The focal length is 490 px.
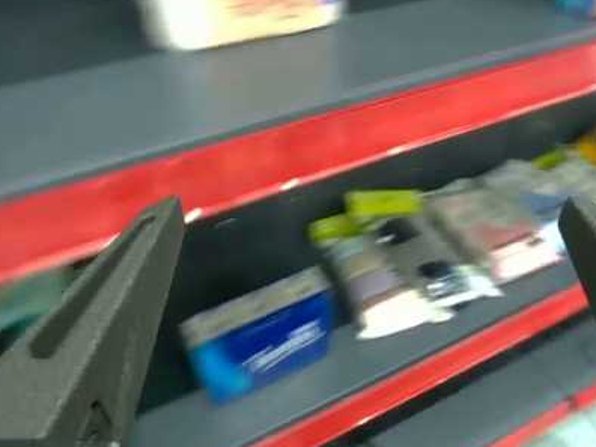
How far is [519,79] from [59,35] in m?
0.395

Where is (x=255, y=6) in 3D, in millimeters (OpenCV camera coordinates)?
(-34, -173, 402)

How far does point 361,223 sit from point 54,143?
0.502 m

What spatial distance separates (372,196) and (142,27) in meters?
0.439

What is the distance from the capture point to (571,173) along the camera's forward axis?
843 mm

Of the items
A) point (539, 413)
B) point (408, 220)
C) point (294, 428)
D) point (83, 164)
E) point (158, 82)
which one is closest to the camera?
point (83, 164)

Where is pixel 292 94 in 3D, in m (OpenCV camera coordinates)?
(-0.003, -0.091, 0.352)

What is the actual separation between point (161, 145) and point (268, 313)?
28.6 centimetres

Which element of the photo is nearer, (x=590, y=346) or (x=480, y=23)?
(x=480, y=23)

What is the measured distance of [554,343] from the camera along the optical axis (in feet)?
3.451

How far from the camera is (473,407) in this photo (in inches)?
38.12

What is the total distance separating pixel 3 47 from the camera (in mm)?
448

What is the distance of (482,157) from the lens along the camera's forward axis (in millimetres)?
879

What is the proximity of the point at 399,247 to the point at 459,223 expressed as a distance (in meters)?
0.127

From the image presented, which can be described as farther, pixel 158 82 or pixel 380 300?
pixel 380 300

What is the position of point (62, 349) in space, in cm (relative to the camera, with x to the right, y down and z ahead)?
(-4.0, 2.2, 8.8)

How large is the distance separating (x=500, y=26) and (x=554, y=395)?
84.6 centimetres

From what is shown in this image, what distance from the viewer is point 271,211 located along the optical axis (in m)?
0.762

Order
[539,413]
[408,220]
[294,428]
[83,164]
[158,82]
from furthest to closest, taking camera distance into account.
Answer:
[539,413], [408,220], [294,428], [158,82], [83,164]

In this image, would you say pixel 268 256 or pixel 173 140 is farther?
pixel 268 256

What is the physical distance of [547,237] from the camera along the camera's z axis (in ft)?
2.412

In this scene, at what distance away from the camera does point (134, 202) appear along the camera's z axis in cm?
31.1

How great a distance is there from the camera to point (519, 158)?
918 millimetres
